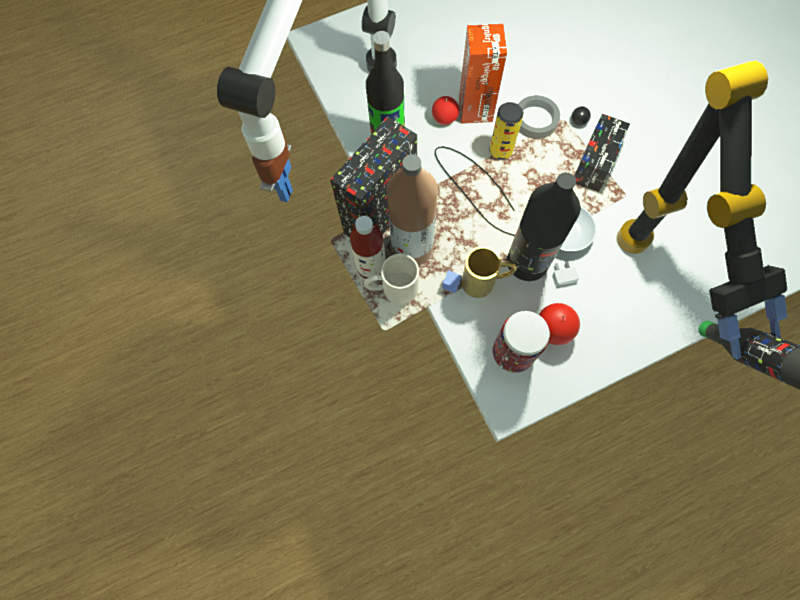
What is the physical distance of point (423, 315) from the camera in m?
2.069

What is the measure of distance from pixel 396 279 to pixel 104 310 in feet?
4.776

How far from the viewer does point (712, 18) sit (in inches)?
54.10

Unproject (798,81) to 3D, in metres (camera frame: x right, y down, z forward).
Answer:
(0.925, -0.507, 1.305)

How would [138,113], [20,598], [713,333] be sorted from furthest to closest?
1. [138,113]
2. [20,598]
3. [713,333]

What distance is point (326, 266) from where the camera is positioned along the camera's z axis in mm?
2145

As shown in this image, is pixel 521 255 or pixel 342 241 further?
pixel 342 241

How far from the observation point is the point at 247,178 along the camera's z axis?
2.285 metres

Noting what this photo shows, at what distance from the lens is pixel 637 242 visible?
3.728 feet

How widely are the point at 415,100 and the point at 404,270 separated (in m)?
0.439

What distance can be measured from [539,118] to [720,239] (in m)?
0.468

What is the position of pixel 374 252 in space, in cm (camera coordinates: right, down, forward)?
(-4.7, -8.8, 104.0)

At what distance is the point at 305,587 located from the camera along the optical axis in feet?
5.810

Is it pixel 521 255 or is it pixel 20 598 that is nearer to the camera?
pixel 521 255

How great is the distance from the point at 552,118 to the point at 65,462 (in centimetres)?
188.7

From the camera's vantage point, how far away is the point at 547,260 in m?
1.056

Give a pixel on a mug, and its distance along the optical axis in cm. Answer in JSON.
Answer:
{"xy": [398, 276], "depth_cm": 115.4}

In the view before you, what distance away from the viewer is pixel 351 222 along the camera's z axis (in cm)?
110.4
